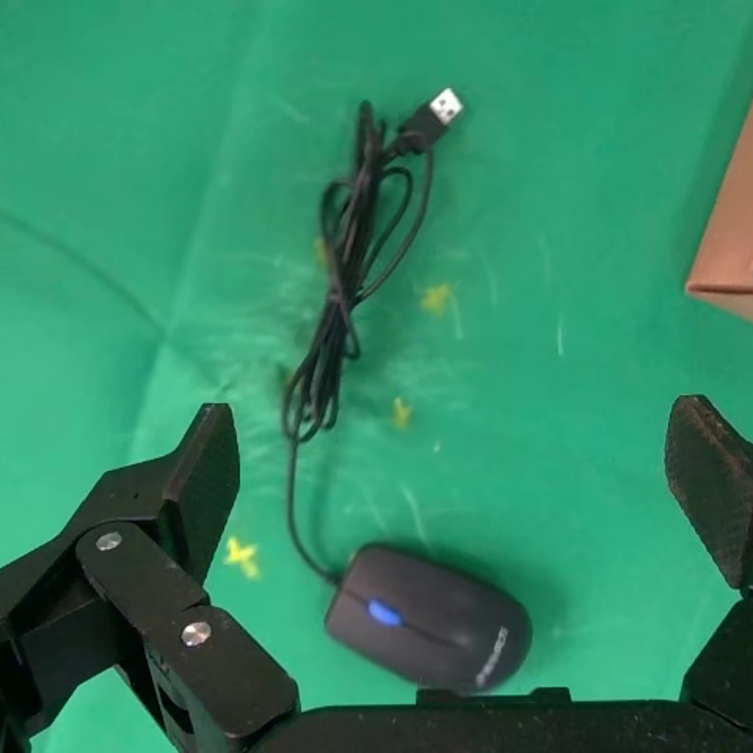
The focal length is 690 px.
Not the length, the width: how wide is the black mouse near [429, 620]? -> 0.058 metres
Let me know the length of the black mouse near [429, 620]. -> 0.101 metres
